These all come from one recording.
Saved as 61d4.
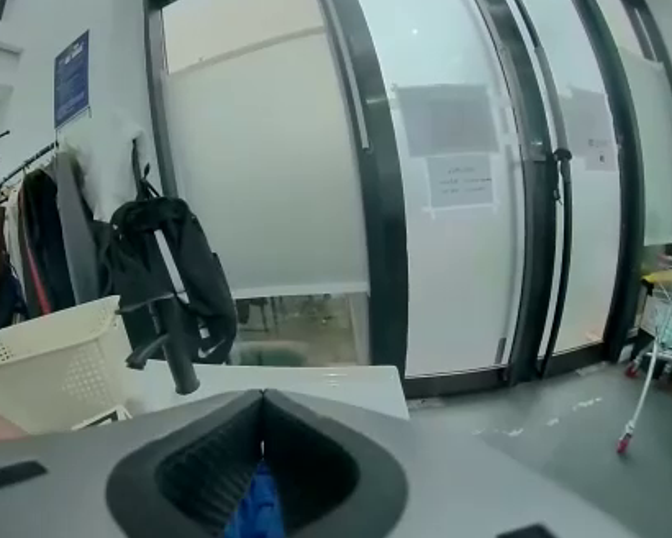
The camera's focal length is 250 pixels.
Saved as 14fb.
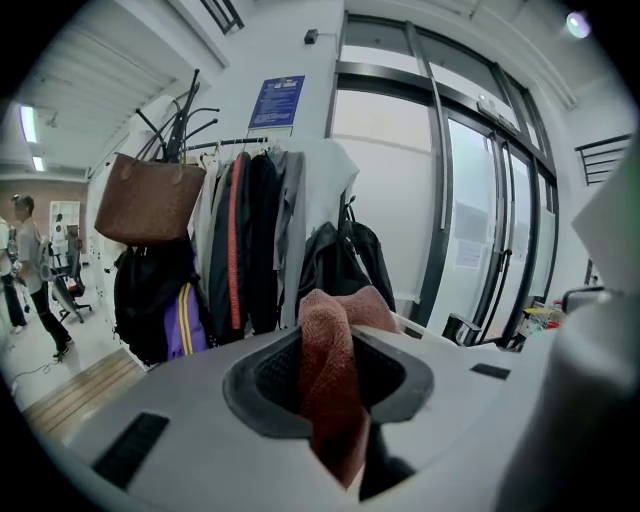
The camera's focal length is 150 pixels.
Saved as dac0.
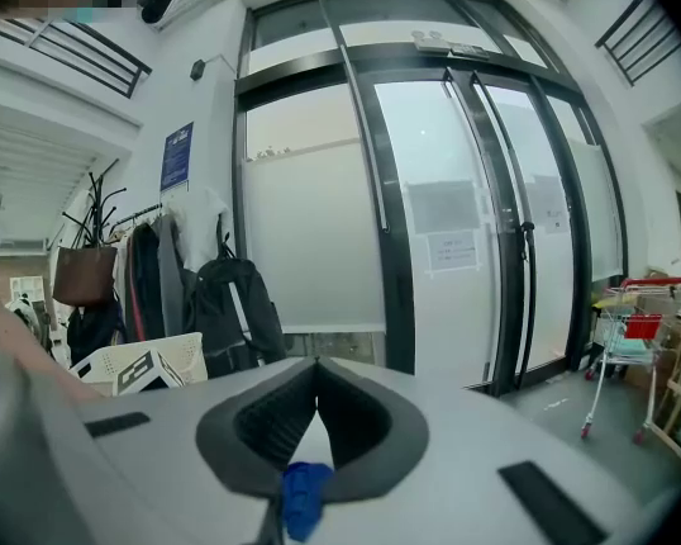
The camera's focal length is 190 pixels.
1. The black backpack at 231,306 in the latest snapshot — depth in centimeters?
67.4
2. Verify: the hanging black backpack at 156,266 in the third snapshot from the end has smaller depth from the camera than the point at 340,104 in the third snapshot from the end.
Yes.
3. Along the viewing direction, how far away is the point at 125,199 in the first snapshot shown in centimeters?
60.0
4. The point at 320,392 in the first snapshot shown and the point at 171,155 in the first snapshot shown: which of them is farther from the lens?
point at 171,155 in the first snapshot shown
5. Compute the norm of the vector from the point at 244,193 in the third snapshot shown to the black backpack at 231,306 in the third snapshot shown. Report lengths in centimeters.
90.8
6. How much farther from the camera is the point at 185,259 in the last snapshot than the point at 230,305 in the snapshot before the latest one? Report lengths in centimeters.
26.7
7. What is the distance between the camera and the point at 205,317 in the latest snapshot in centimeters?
56.5
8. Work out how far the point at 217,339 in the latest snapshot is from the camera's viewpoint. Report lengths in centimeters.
56.0
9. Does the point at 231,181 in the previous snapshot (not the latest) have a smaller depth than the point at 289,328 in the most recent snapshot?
Yes.
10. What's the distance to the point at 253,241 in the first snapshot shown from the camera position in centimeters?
113.1
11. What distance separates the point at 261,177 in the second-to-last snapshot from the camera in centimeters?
47.9
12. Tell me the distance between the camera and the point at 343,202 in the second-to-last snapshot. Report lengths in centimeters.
64.6
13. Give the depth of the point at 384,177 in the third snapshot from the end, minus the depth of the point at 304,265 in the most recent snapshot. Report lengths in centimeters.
-17.6
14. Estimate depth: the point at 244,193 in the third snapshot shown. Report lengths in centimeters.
119.4
